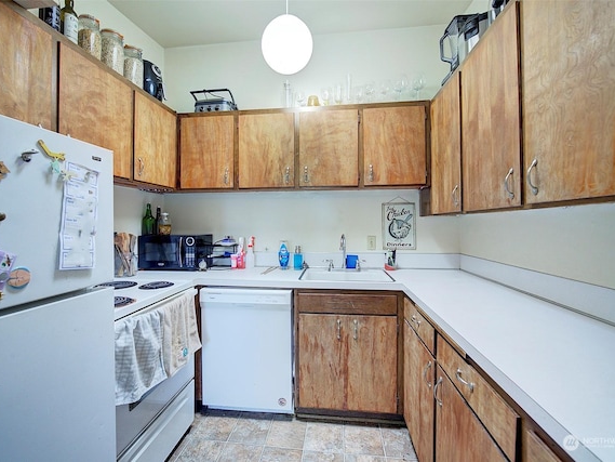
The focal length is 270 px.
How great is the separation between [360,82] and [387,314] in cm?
185

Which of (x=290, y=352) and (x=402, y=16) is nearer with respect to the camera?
(x=290, y=352)

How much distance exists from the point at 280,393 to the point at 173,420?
621 millimetres

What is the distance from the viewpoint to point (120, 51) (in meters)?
1.52

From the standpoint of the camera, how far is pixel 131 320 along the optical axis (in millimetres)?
1131

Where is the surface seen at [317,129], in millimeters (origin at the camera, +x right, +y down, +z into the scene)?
(66, -752, 2001)

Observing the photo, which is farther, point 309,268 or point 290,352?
point 309,268

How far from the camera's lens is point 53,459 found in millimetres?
690

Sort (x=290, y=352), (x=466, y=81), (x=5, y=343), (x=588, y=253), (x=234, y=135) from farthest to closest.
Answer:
(x=234, y=135)
(x=290, y=352)
(x=466, y=81)
(x=588, y=253)
(x=5, y=343)

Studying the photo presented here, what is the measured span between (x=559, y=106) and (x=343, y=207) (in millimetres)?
1525

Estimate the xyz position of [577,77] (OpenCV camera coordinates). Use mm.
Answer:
(746, -425, 777)

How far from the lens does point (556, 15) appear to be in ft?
2.78

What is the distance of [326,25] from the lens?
216cm

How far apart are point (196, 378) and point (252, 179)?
1.44 metres

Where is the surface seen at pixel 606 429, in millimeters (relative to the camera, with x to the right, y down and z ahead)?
(528, 350, 498)

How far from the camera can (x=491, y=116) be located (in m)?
1.19

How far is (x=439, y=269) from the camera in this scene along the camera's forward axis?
2151 mm

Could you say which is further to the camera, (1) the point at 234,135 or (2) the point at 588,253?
(1) the point at 234,135

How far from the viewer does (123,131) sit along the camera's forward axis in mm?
1539

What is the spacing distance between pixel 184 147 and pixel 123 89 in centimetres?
59

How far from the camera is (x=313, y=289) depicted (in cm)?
171

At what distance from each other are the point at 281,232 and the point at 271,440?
1.43 metres

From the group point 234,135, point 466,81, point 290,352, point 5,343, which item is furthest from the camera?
point 234,135
